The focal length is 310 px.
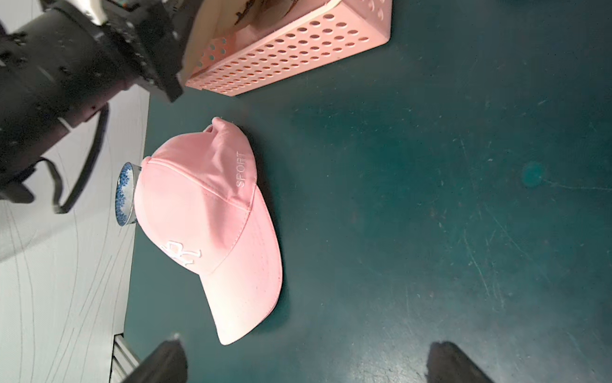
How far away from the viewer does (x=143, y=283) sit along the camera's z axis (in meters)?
0.636

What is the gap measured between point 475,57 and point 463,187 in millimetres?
92

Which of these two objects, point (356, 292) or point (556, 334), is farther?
point (356, 292)

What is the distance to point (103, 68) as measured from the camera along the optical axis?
0.201 meters

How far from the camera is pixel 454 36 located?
25.0cm

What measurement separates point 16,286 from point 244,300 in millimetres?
548

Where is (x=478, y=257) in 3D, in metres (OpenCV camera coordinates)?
(0.119, 0.042, 0.222)

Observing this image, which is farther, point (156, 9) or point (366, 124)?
point (366, 124)

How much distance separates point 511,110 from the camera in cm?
21.8

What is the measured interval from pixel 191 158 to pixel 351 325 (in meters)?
0.235

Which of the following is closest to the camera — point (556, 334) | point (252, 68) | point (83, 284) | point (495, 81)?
point (556, 334)

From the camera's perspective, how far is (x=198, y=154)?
14.16 inches

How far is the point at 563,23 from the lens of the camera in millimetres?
202

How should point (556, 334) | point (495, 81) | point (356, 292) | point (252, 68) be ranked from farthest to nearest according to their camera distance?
point (252, 68)
point (356, 292)
point (495, 81)
point (556, 334)

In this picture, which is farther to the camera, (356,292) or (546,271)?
(356,292)

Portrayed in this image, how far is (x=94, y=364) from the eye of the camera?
0.712 metres

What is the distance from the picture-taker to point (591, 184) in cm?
18.6

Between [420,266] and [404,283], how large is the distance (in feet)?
0.061

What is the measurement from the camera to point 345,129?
0.316m

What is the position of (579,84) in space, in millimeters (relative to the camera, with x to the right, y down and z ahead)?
(167, -61, 194)

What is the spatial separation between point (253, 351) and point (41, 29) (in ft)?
1.126

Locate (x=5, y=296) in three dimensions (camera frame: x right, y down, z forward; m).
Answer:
(-0.575, 0.186, 0.593)

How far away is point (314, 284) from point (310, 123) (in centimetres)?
16.1
